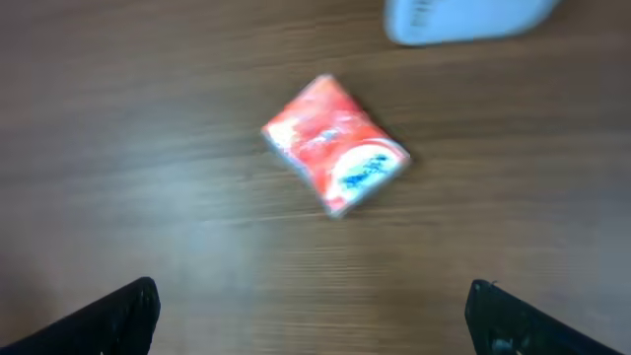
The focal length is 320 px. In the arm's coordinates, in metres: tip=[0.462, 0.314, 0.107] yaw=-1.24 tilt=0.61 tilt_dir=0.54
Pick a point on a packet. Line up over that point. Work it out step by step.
Packet: at (335, 145)
Where the gripper would land: (339, 260)
Gap right in the image ≈ 0.001 m
Gap up in the image ≈ 0.070 m
Image right, in the arm's axes = (cos(yaw), sin(yaw)) = (cos(-1.24), sin(-1.24)) = (0.325, -0.946)
Image up, in the arm's axes = (-sin(yaw), cos(yaw)) = (0.946, 0.325)
Move = gap right · image right + gap up · image up = 0.001 · (0.325, -0.946) + 0.070 · (0.946, 0.325) = (0.067, 0.022) m
Goal = tip + move = (0.462, 0.314) + (0.067, 0.022) = (0.529, 0.336) m
Length of the move = √(0.067² + 0.022²) = 0.071 m
Already lined up (within 0.02 m)? 0.071 ≥ 0.02, so no
